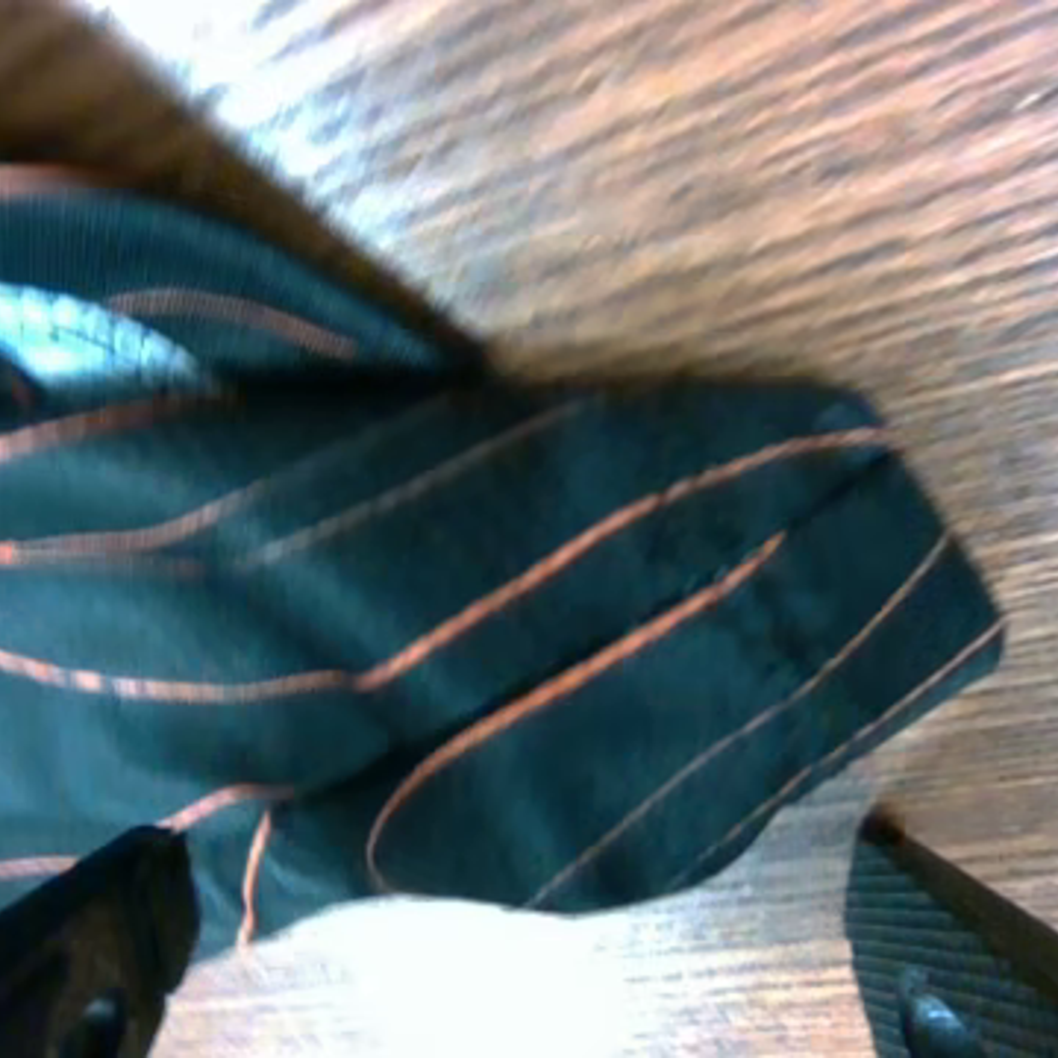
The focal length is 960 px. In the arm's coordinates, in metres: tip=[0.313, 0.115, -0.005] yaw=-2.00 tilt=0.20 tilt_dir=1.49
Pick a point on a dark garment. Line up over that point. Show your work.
Dark garment: at (89, 545)
Spot straight below the gripper: (518, 875)
Gap right in the picture ~ -0.039 m
Gap up in the picture ~ 0.033 m
Picture right, in the arm's axes = (cos(yaw), sin(yaw)) = (cos(-2.00), sin(-2.00)) = (-0.416, -0.909)
Picture up, in the arm's axes = (-sin(yaw), cos(yaw)) = (0.909, -0.416)
Move = gap right * picture right + gap up * picture up = -0.039 * (-0.416, -0.909) + 0.033 * (0.909, -0.416) = (0.046, 0.022) m
Goal = tip + move = (0.313, 0.115) + (0.046, 0.022) = (0.359, 0.137) m
Distance to move = sqrt(0.046**2 + 0.022**2) = 0.051 m
Already lined up (within 0.02 m)? 0.051 >= 0.02, so no
